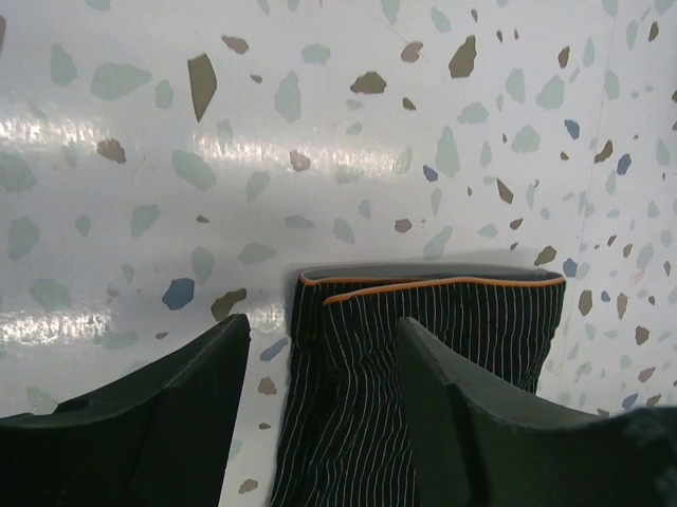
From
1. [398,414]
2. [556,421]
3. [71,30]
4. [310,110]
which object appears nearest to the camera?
[556,421]

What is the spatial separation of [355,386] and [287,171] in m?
0.111

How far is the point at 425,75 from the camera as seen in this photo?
21.3 cm

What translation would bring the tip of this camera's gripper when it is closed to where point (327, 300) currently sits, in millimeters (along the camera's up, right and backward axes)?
(4, 0, -48)

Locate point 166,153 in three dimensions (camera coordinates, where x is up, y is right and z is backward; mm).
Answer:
(44, -75, -173)

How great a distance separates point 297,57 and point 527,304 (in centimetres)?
17.2

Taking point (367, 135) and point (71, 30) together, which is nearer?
point (71, 30)

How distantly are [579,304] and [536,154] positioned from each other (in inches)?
4.51

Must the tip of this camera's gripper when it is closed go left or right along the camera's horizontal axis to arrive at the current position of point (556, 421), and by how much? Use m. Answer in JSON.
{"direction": "right", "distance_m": 0.040}

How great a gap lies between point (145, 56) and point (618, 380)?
1.248ft

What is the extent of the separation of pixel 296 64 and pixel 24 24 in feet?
0.334

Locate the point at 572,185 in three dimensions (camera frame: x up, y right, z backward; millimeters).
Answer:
(47, 148, -266)

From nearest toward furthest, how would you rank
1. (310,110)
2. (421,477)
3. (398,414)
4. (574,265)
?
(421,477), (310,110), (398,414), (574,265)

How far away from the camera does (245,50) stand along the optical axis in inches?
7.00

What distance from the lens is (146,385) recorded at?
0.084m

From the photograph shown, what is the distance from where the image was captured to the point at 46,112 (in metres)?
0.155

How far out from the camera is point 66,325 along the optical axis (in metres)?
0.170

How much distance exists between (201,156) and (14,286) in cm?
9.0

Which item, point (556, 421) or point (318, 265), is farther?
point (318, 265)

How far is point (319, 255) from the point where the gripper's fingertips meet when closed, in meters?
0.065

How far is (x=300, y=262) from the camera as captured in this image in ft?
0.671

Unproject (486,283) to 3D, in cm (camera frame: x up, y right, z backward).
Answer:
(-1.4, 7.4, -21.6)

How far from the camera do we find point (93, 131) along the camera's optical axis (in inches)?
6.37

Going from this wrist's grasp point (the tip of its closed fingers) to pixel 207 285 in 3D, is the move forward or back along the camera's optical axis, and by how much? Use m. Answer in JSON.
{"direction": "forward", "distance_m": 0.041}

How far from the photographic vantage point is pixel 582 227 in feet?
0.908

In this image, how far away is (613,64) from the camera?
10.31 inches

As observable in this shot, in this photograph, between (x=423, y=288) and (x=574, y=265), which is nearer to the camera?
(x=423, y=288)
